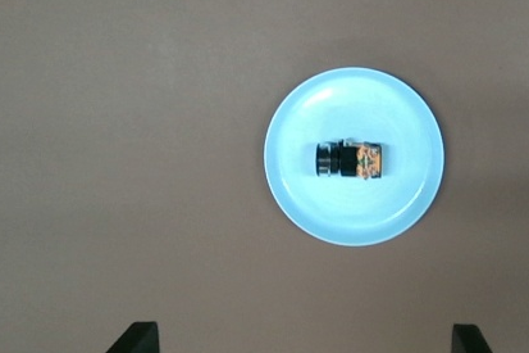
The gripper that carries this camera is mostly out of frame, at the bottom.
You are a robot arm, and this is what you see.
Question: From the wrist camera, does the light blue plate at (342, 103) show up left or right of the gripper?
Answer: Right.

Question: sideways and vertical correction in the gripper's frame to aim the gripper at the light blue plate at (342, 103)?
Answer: 16 mm right, then 93 mm up.

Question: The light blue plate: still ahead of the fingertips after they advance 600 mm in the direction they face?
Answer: No.

